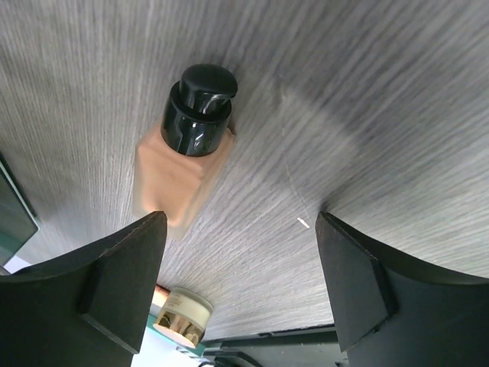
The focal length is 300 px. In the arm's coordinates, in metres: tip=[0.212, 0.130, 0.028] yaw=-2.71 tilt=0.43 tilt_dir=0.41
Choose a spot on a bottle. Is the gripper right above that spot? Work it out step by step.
Bottle: pixel (182, 154)
Where the gripper would land: (254, 193)
Error right in the picture ≈ -0.023 m
Error up in the picture ≈ 0.041 m
Picture right, in the arm's axes = (cos(yaw), sin(yaw)) = (cos(-2.71), sin(-2.71)) = (-0.908, -0.418)
Picture up, in the arm's axes = (-sin(yaw), cos(yaw)) = (0.418, -0.908)
Move = error right · picture right + error up · picture up = -0.023 · (-0.908, -0.418) + 0.041 · (0.418, -0.908) = (0.038, -0.028) m
Goal = tip + move = (0.212, 0.130) + (0.038, -0.028) = (0.250, 0.102) m
Distance to move = √(0.038² + (-0.028)²) = 0.047 m
Lined up (within 0.02 m)? 0.047 ≥ 0.02, so no
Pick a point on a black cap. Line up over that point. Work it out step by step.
Black cap: pixel (197, 112)
Where the gripper would land: (254, 193)
Error right in the picture ≈ -0.015 m
Error up in the picture ≈ 0.061 m
Picture right, in the arm's axes = (cos(yaw), sin(yaw)) = (cos(-2.71), sin(-2.71)) = (-0.908, -0.418)
Picture up, in the arm's axes = (-sin(yaw), cos(yaw)) = (0.418, -0.908)
Move = error right · picture right + error up · picture up = -0.015 · (-0.908, -0.418) + 0.061 · (0.418, -0.908) = (0.039, -0.049) m
Goal = tip + move = (0.212, 0.130) + (0.039, -0.049) = (0.251, 0.081) m
Distance to move = √(0.039² + (-0.049)²) = 0.063 m
Already lined up (within 0.02 m)? 0.063 ≥ 0.02, so no
